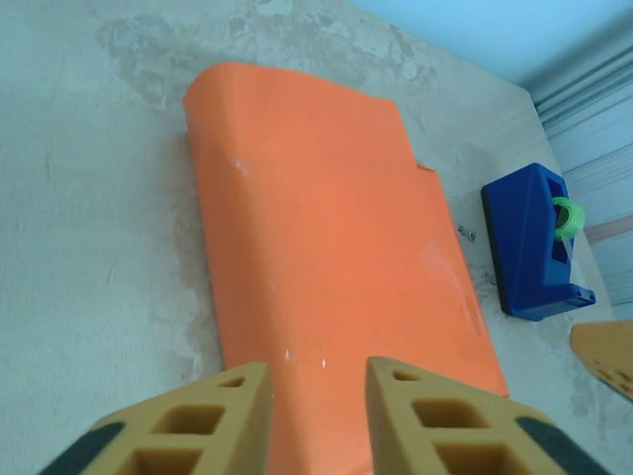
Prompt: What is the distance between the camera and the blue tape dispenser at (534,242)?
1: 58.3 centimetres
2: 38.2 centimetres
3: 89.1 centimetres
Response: 2

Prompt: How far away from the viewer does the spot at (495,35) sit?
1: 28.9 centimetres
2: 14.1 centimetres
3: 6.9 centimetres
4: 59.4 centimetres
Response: 4

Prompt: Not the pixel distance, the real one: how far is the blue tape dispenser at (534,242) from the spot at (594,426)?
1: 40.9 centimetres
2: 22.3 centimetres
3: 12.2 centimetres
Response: 2

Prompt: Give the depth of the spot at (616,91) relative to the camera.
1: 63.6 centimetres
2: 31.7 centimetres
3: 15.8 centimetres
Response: 1

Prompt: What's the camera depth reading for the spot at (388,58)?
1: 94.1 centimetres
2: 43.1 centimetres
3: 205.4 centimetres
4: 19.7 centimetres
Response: 2

